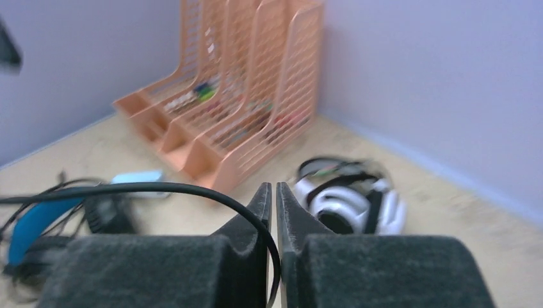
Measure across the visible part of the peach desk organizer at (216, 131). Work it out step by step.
Actual size ≈ 37.0 cm
Edge pixels: (180, 42), (308, 126)
Size in the image = √((308 - 180)² + (126 - 42)²) = 153 px
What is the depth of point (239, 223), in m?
0.090
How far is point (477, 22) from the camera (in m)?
0.400
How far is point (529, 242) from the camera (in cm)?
45.3
